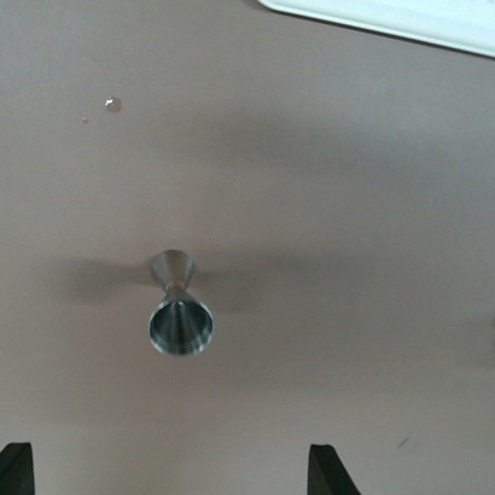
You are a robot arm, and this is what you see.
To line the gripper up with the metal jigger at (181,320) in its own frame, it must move 0.028 metres up.
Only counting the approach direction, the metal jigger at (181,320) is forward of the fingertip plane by 0.181 metres.
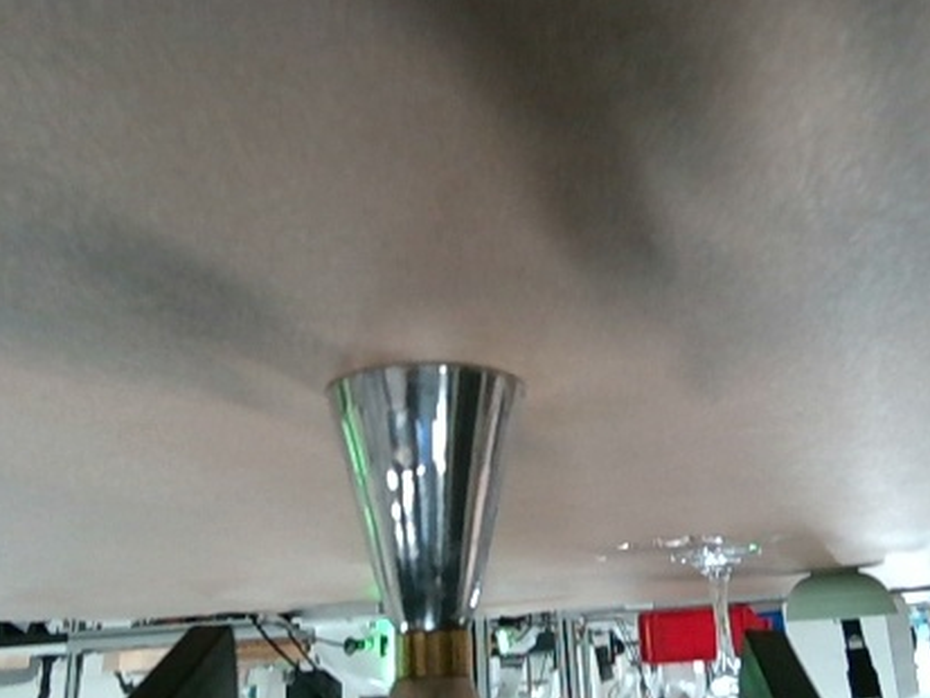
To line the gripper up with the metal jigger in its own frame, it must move 0.047 metres up.
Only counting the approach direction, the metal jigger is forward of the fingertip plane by 0.009 metres.
